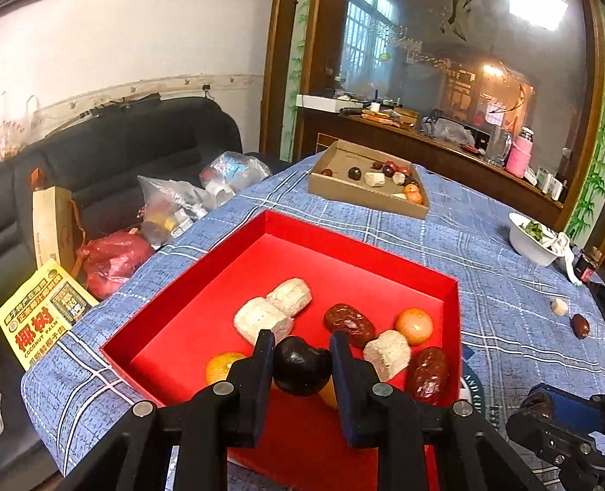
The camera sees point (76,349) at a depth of 14.3 centimetres.
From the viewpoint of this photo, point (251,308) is 18.6 centimetres away.
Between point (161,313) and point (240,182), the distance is 79.5 centimetres.
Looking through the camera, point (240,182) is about 92.0 centimetres away.
